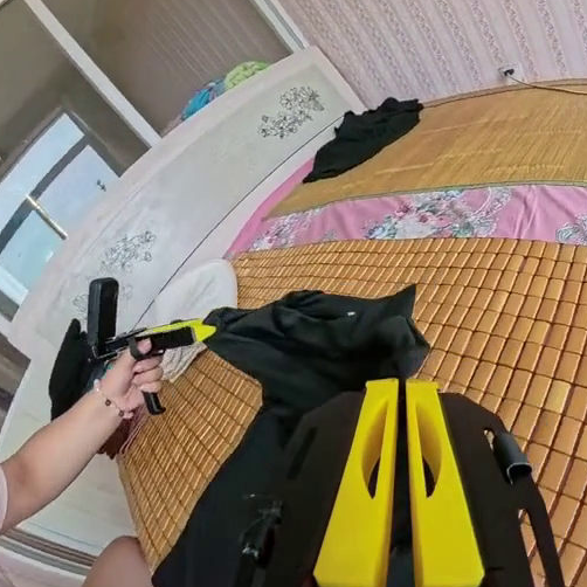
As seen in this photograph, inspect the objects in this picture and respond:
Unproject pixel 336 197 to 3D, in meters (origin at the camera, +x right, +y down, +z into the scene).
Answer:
(0.117, -0.296, 1.011)

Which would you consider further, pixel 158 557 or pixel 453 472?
pixel 158 557

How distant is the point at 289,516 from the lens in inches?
2.48

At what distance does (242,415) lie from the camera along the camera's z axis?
557 mm

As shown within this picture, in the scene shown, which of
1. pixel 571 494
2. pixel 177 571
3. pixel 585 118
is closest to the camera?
pixel 571 494

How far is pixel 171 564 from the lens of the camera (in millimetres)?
431

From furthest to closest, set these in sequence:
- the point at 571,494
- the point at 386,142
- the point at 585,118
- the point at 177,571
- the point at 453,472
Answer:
the point at 386,142 → the point at 585,118 → the point at 177,571 → the point at 571,494 → the point at 453,472

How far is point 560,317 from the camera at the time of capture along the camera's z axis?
11.61 inches

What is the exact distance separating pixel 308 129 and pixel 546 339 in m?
1.418

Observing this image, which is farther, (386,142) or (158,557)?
(386,142)

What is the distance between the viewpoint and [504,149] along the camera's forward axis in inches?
25.64

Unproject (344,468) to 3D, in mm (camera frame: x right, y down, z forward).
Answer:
(11, 43, 74)

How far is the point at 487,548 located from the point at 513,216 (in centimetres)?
56.3

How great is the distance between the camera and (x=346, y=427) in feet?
0.289

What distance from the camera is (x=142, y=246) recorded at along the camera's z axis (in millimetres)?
1194

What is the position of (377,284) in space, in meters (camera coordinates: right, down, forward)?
(0.142, -0.018, 0.565)

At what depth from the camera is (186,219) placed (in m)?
1.258

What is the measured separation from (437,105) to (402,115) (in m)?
0.173

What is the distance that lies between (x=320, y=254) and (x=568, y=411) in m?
0.621

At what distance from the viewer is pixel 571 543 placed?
14.2 centimetres

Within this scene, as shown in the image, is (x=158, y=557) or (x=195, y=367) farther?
(x=195, y=367)

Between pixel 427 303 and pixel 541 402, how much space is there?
231 mm

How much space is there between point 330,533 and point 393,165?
101.9 cm
